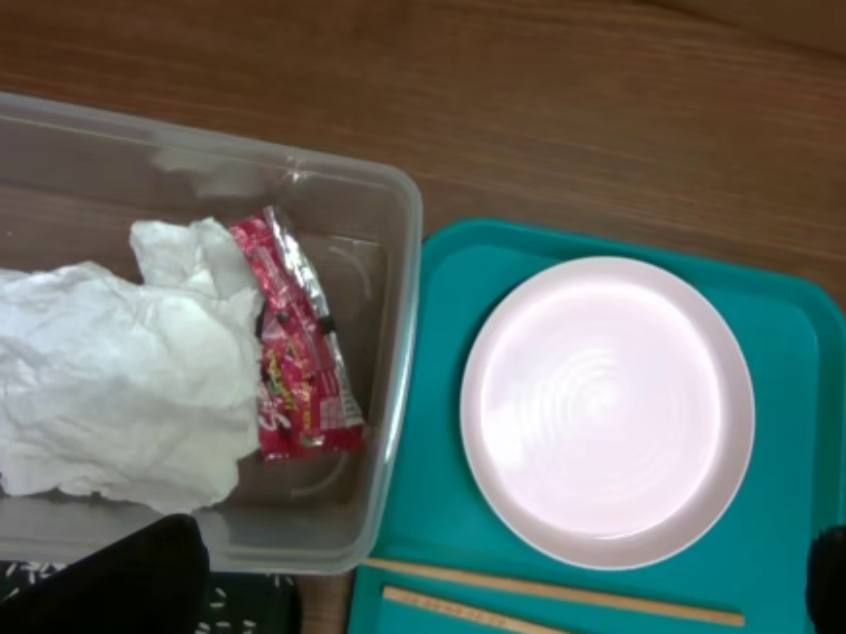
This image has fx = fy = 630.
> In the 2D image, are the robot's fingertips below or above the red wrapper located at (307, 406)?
below
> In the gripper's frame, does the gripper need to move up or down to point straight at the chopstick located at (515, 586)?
down
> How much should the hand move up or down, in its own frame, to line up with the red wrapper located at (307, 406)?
down: 4.8 inches
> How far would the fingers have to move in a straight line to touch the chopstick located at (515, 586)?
11.9 inches
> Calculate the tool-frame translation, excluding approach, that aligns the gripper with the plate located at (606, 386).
right: 2.4 inches, down: 5.4 inches
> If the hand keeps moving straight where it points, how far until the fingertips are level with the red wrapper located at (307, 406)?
8.9 inches
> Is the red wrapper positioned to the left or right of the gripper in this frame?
left
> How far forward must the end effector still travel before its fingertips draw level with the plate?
10.7 inches
